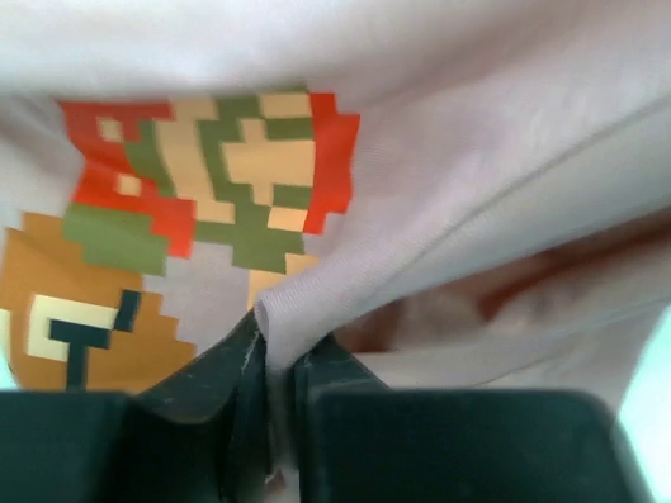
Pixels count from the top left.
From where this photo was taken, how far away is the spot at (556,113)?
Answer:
13.2 centimeters.
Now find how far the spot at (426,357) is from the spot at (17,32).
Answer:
16.8 centimeters.
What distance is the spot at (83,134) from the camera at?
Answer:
16.4 centimeters.
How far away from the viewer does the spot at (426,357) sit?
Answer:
17.9 centimeters.
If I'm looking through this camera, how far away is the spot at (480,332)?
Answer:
17.9 centimeters.
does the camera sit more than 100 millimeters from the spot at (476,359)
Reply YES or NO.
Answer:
YES.
